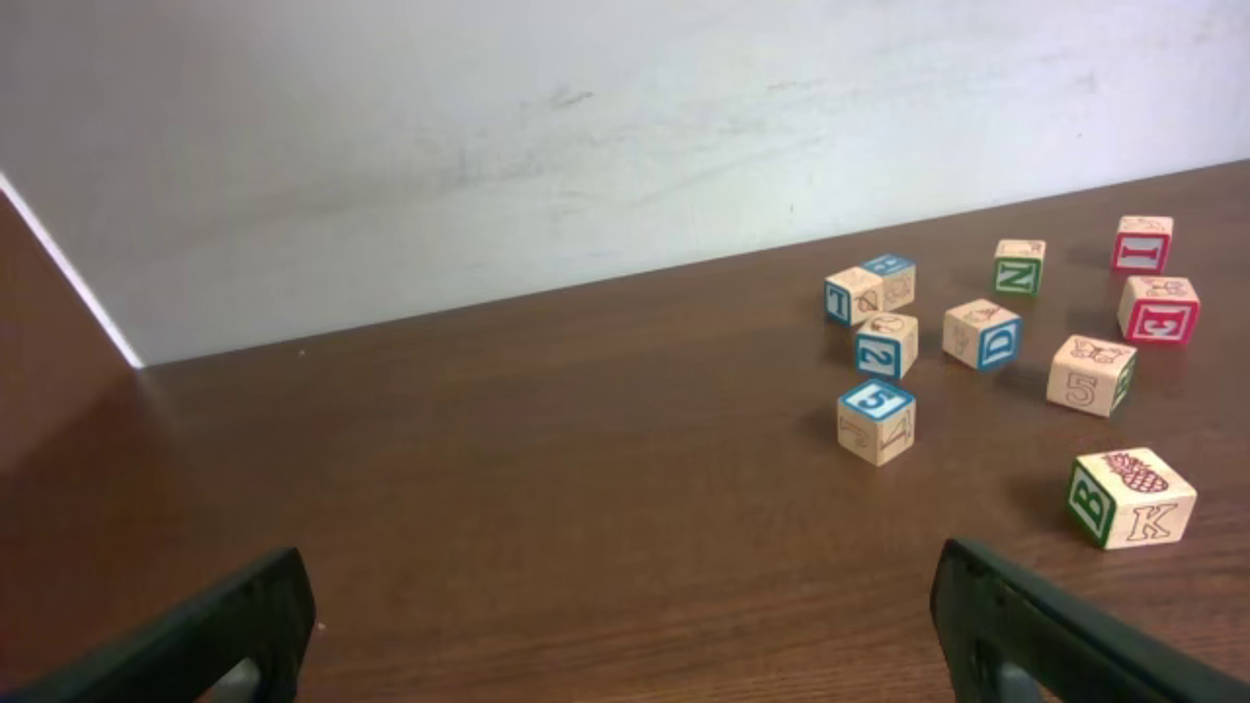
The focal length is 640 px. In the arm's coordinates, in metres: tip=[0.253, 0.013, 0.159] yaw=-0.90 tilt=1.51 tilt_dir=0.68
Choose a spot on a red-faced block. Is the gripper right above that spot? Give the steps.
Red-faced block: at (1161, 305)
Where the gripper would land: below the picture
Offset right in the picture ~ 0.296 m
Offset up in the picture ~ 0.272 m
Picture right, in the arm's axes = (cos(yaw), sin(yaw)) = (cos(-0.90), sin(-0.90)) = (0.622, -0.783)
Picture up, in the arm's axes = (-sin(yaw), cos(yaw)) = (0.783, 0.622)
Move = offset right * picture right + offset up * picture up = 0.296 * (0.622, -0.783) + 0.272 * (0.783, 0.622) = (0.397, -0.063) m
New position = tip + move = (0.253, 0.013) + (0.397, -0.063) = (0.650, -0.050) m
Distance to move = sqrt(0.397**2 + (-0.063)**2) = 0.402 m
Lined up (within 0.02 m)? 0.402 >= 0.02, so no
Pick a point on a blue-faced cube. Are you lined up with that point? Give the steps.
Blue-faced cube: at (879, 407)
Where the gripper would land: below the picture
Offset right in the picture ~ 0.111 m
Offset up in the picture ~ 0.212 m
Picture right, in the arm's axes = (cos(yaw), sin(yaw)) = (cos(-0.90), sin(-0.90)) = (0.622, -0.783)
Picture up, in the arm's axes = (-sin(yaw), cos(yaw)) = (0.783, 0.622)
Move = offset right * picture right + offset up * picture up = 0.111 * (0.622, -0.783) + 0.212 * (0.783, 0.622) = (0.235, 0.045) m
New position = tip + move = (0.253, 0.013) + (0.235, 0.045) = (0.488, 0.058) m
Distance to move = sqrt(0.235**2 + 0.045**2) = 0.239 m
Lined up (within 0.02 m)? 0.239 >= 0.02, so no
